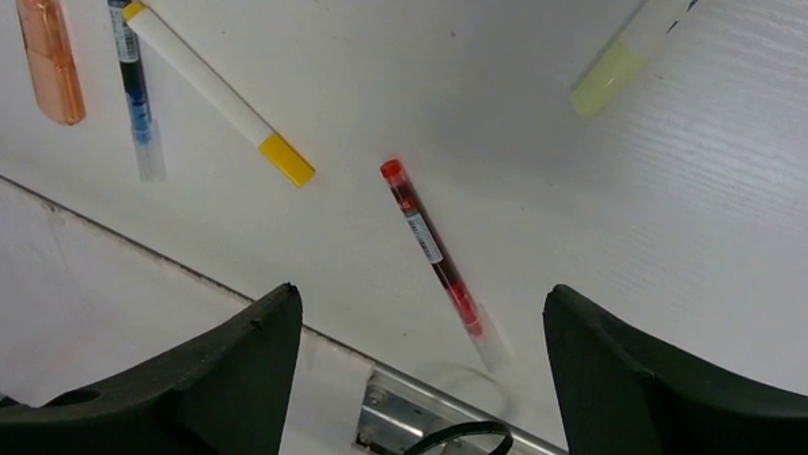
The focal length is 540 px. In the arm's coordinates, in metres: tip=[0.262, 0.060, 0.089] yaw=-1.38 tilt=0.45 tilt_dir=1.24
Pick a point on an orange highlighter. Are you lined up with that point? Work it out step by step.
Orange highlighter: pixel (46, 41)
Spot straight below the gripper: (519, 132)
Offset right in the image ≈ -0.268 m
Offset up in the image ≈ 0.009 m
Image right, in the arm's axes = (cos(yaw), sin(yaw)) = (cos(-1.38), sin(-1.38)) = (0.190, -0.982)
Image up, in the arm's axes = (-sin(yaw), cos(yaw)) = (0.982, 0.190)
Move = offset right × image right + offset up × image up = -0.268 × (0.190, -0.982) + 0.009 × (0.982, 0.190) = (-0.042, 0.265) m
Target = tip + move = (0.262, 0.060) + (-0.042, 0.265) = (0.220, 0.325) m
Distance to move = √((-0.042)² + 0.265²) = 0.268 m
Lined up (within 0.02 m)? 0.268 ≥ 0.02, so no
